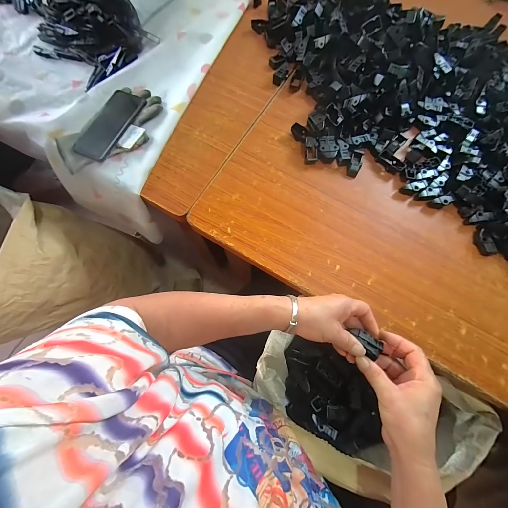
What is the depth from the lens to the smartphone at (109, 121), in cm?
50.6
